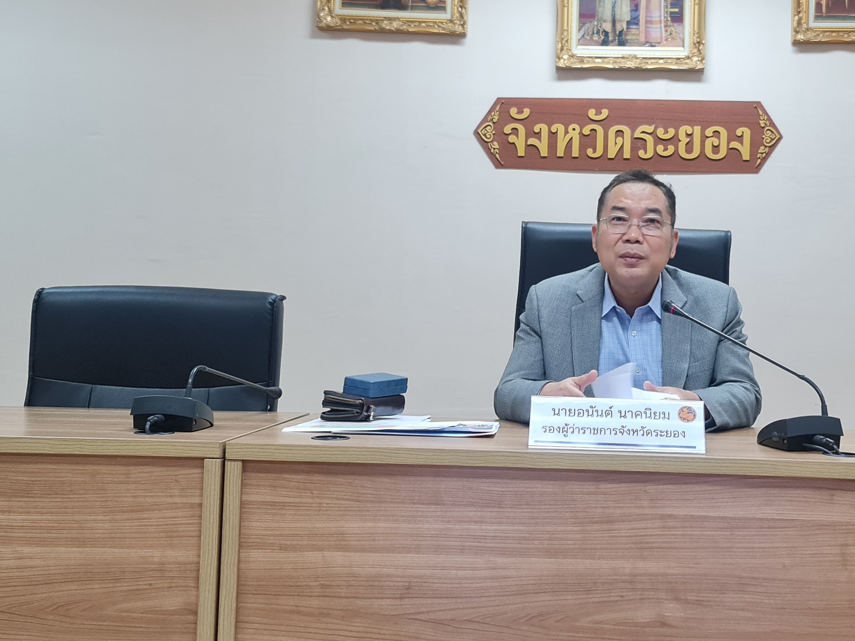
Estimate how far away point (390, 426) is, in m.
2.16
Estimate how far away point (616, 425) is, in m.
1.88
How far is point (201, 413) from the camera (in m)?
2.10
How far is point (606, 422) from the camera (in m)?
1.88
